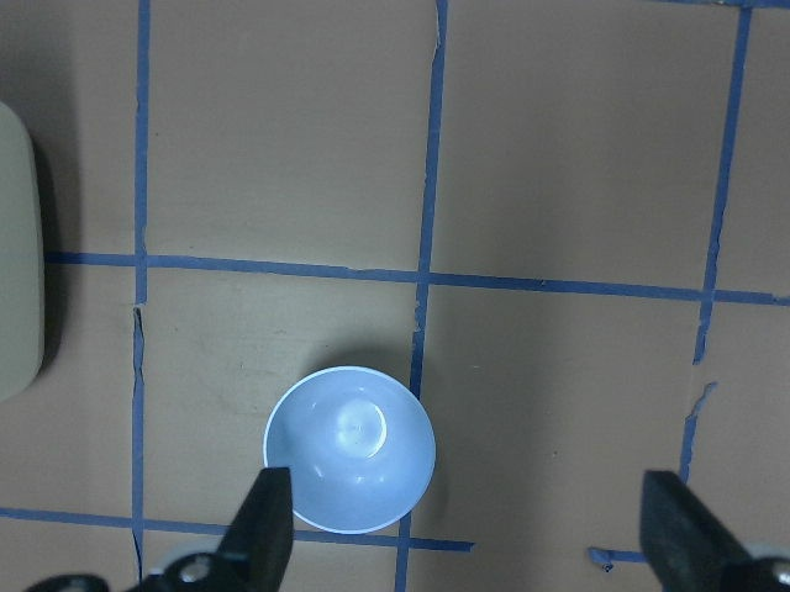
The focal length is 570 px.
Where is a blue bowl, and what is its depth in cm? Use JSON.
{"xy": [349, 431], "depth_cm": 49.9}
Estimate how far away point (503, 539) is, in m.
0.517
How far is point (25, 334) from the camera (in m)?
0.473
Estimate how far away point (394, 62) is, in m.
0.468
